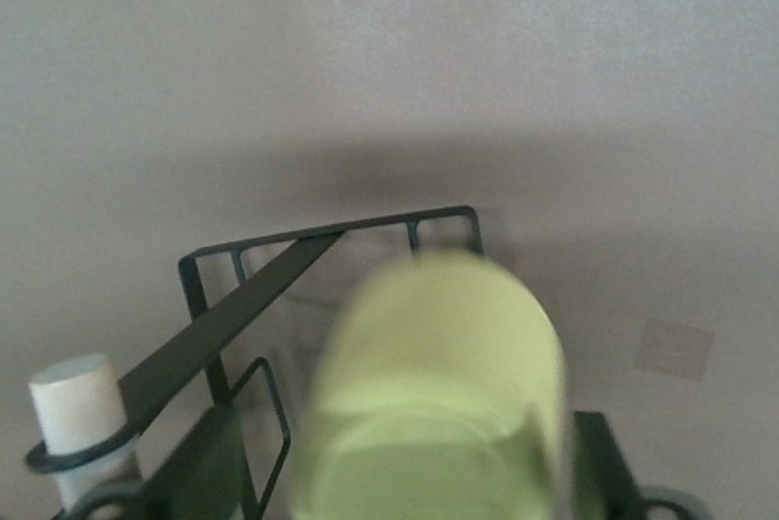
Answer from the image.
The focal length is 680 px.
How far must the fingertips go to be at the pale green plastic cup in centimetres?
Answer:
1.9 centimeters
